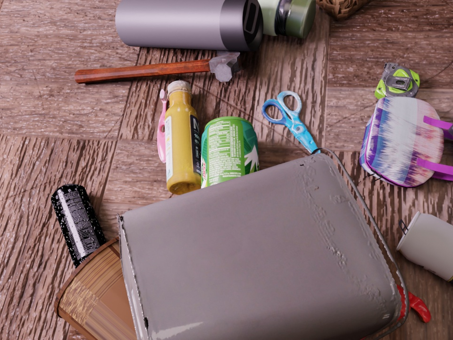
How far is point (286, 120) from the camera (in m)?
0.664
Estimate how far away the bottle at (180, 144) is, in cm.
67.1
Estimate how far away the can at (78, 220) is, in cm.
63.6
